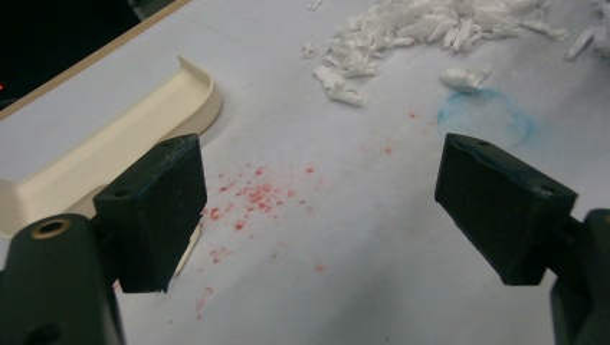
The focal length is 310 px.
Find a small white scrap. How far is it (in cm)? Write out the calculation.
Location: (465, 79)
Endpoints: (440, 75), (482, 81)
Apparent span = sqrt((482 - 440)^2 + (81 - 75)^2) = 42 px
Real span: about 2.4 cm
Distance = focal length * real span / apparent span = 310 * 2.4 / 42 = 17.7 cm
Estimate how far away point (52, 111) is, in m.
0.325
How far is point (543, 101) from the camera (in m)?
0.166
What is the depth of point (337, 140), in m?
0.191
